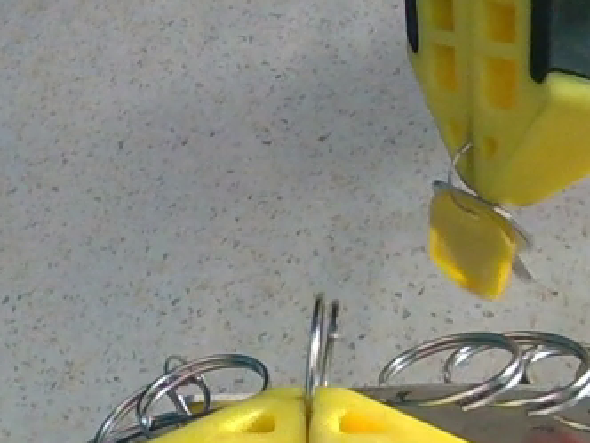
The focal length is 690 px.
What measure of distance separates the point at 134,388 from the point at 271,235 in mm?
95

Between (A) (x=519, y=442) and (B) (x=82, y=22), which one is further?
(B) (x=82, y=22)

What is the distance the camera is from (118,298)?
0.35m

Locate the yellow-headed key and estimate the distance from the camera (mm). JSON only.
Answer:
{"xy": [471, 248], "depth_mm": 163}

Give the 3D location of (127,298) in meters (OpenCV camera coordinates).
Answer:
(-0.084, 0.038, 0.351)

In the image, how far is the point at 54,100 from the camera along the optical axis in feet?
1.50

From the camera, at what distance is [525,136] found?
0.13 m

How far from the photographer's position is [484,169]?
0.14 m

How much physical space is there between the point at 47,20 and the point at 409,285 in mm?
362

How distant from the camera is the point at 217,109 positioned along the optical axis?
40.1 centimetres

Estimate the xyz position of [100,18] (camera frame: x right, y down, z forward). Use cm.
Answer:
(-14.0, -14.6, 48.9)

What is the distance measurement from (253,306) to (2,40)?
13.10 inches

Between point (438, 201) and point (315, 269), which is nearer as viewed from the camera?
point (438, 201)

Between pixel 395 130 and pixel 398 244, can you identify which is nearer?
pixel 398 244

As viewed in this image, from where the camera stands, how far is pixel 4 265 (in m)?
0.39

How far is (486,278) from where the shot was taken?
0.540 feet

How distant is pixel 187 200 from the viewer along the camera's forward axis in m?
0.37

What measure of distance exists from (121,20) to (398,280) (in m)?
0.29
